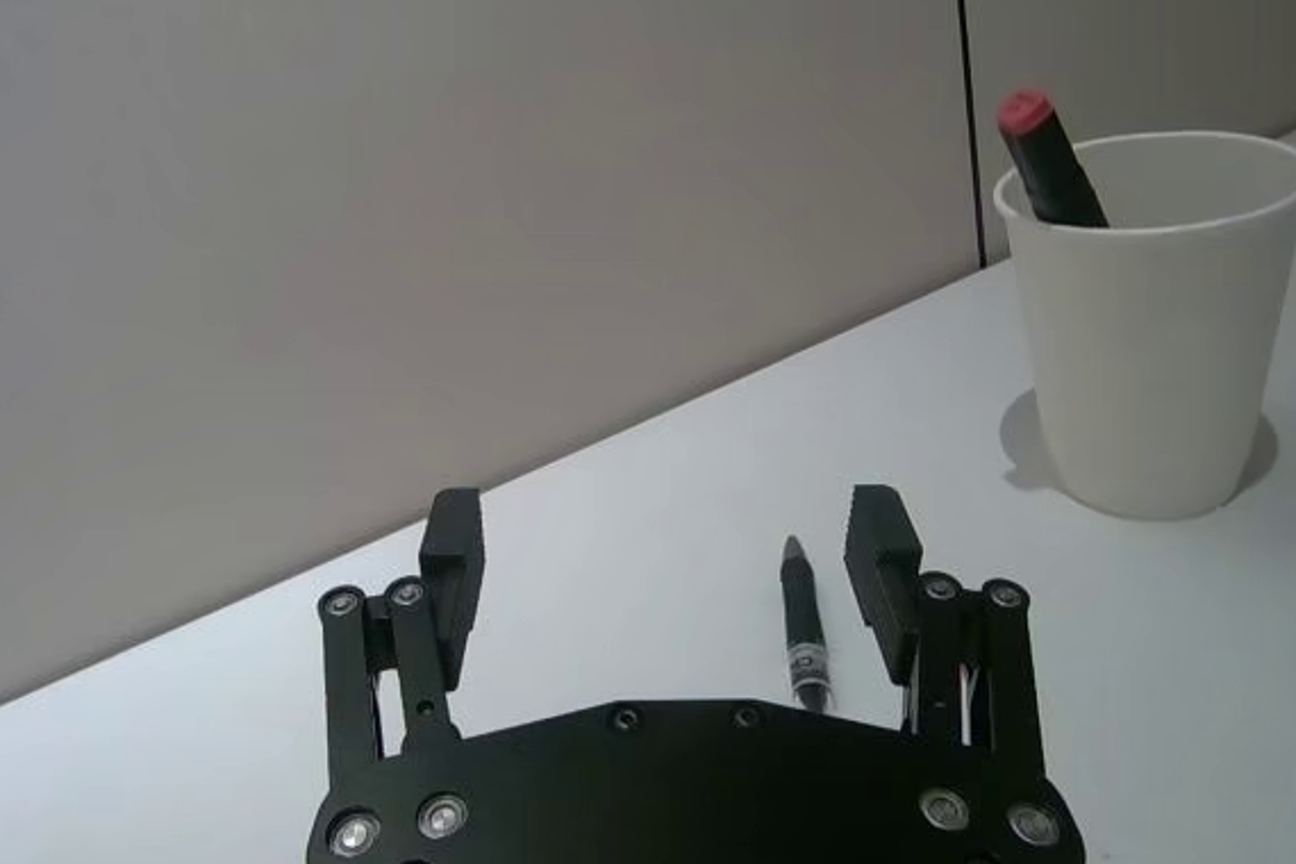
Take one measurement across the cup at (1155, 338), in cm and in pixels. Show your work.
Actual size ≈ 12.9 cm
Opposite edges: (1155, 135), (1155, 517)
Size in the image = 517 - 135 = 382 px
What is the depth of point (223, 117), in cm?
32.9
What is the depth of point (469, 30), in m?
0.355
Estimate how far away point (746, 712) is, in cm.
11.6
